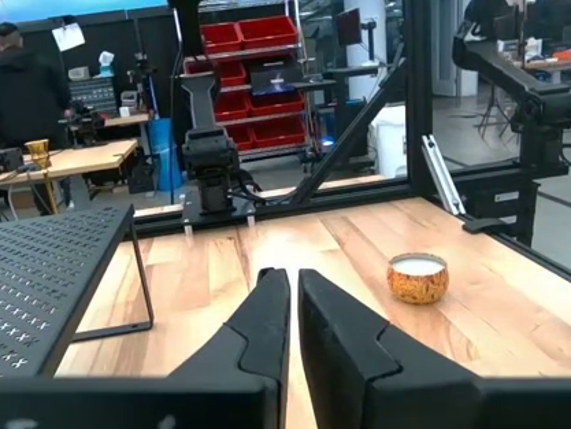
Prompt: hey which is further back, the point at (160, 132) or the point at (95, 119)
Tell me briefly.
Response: The point at (160, 132), it's more distant.

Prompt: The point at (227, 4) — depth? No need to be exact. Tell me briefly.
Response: It's about 401 cm away.

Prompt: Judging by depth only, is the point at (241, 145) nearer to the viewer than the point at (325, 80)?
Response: No.

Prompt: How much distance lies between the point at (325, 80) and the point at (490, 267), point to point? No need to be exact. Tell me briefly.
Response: Looks like 320 cm.

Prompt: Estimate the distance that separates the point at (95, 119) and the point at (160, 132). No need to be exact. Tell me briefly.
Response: roughly 193 cm

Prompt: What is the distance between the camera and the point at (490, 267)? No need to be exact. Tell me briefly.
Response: 53 cm from the camera.

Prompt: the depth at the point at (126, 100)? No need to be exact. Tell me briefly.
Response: 427 cm from the camera.

